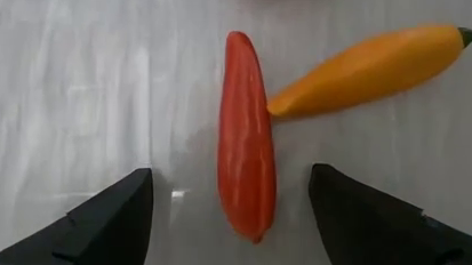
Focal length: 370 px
Current distance from fingertips to the red pepper seen at [247, 170]? [meters] Use a full sentence. The straight-line distance between the gripper tips and the red pepper seen at [247, 170] is 0.017 m.
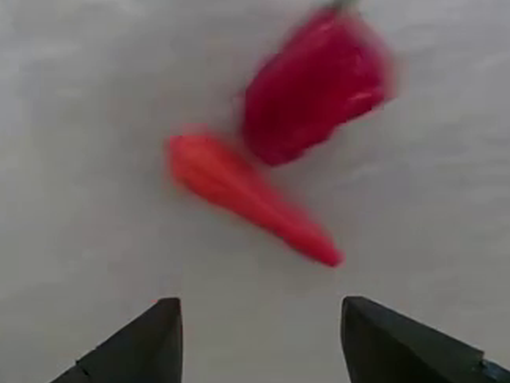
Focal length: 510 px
Current distance from fingertips to the red pepper seen at [321, 82]? [meters] Use a full sentence. The straight-line distance between the gripper tips and the red pepper seen at [321, 82] is 0.056 m.
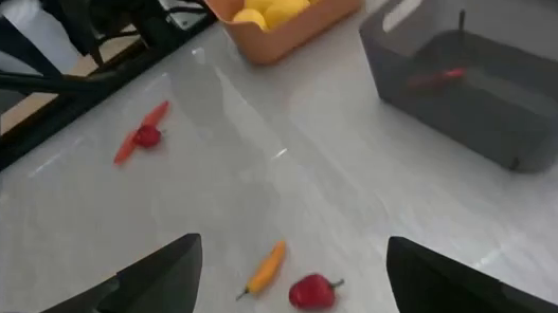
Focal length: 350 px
Current distance from fingertips to the yellow lemon-like fruit seen at [276, 16]? [meters] Use a full sentence. The straight-line distance between the gripper tips and the yellow lemon-like fruit seen at [276, 16] is 0.422 m.
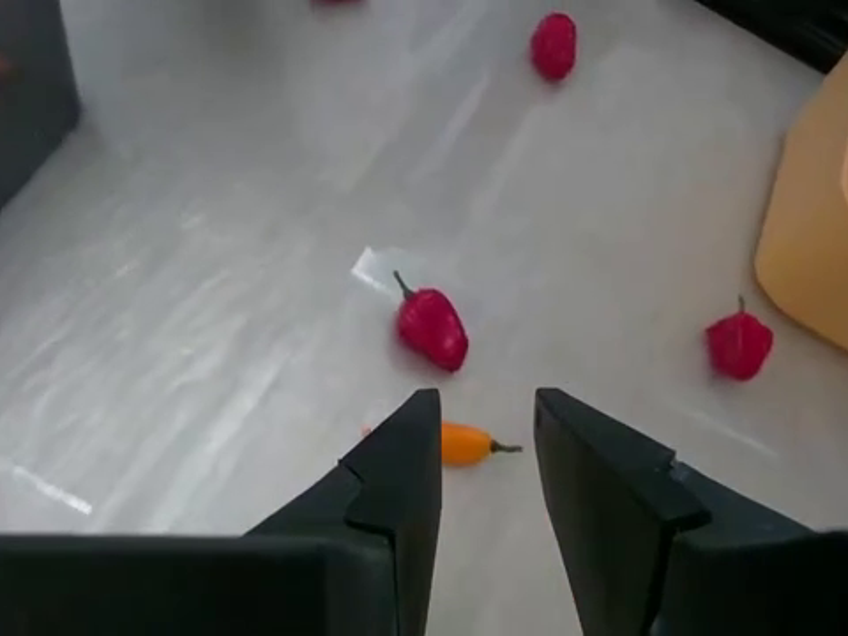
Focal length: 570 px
Current distance from fingertips to the red pepper seen at [430, 325]? [meters] Use a full sentence. The straight-line distance between the gripper tips and the red pepper seen at [430, 325] is 0.143 m.
